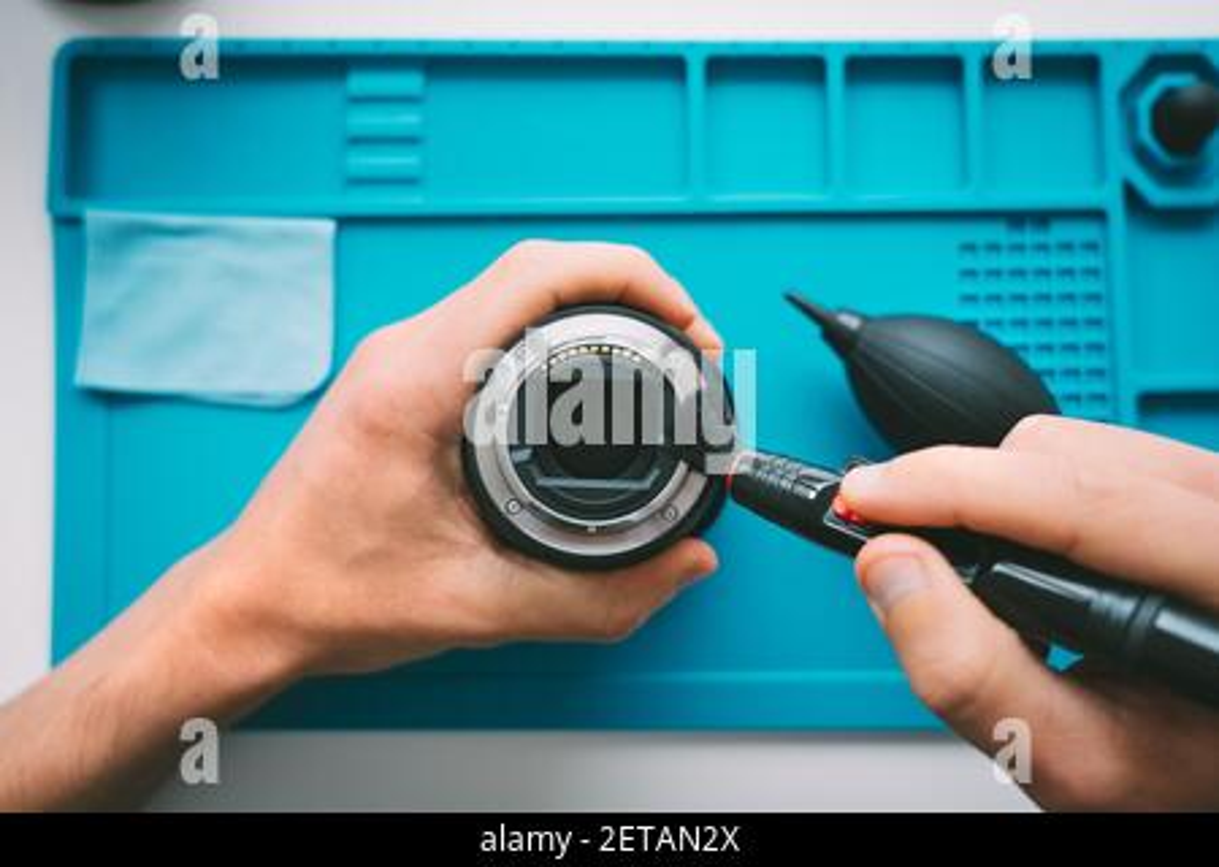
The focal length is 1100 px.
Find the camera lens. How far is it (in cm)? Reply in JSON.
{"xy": [594, 440], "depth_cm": 25.4}
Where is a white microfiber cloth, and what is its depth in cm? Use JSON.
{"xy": [207, 307], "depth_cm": 36.6}
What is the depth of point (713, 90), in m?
0.371
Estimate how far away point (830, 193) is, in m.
0.363
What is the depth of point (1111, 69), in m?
0.370
